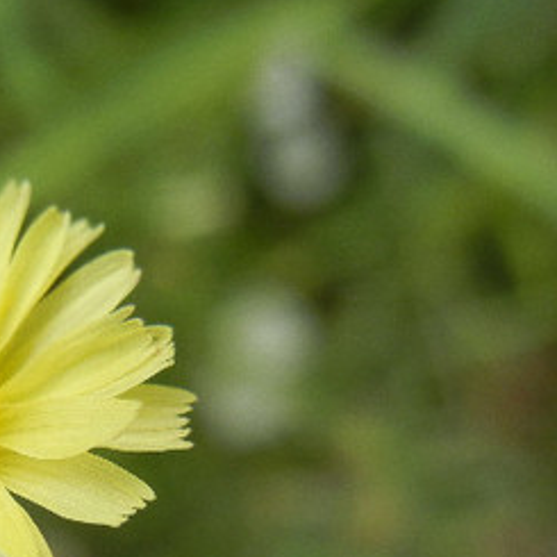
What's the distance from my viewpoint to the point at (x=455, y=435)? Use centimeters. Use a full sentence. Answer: The point at (x=455, y=435) sits 12.8 centimeters from the camera.
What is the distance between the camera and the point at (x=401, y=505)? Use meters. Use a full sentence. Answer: The point at (x=401, y=505) lies at roughly 0.124 meters from the camera.
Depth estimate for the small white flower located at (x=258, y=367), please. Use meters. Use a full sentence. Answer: The small white flower located at (x=258, y=367) is at a depth of 0.125 meters.
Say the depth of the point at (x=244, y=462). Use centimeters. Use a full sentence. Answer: The point at (x=244, y=462) sits 12.9 centimeters from the camera.
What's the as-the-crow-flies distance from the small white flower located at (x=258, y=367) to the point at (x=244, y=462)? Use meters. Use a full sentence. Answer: The 3D distance between the small white flower located at (x=258, y=367) and the point at (x=244, y=462) comes to 0.008 meters.
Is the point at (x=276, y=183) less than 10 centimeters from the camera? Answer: No
